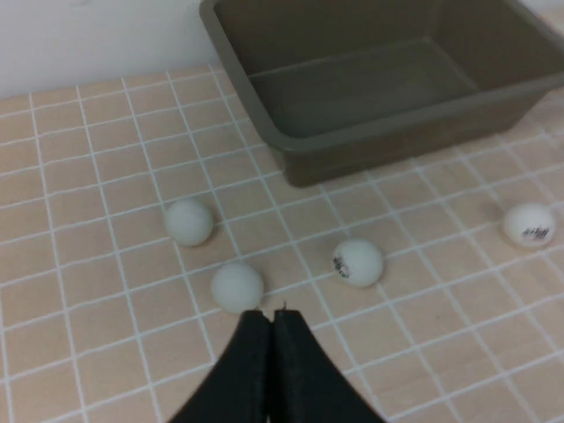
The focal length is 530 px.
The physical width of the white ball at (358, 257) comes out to 3.8 centimetres.
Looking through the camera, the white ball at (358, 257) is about 39.8 centimetres away.
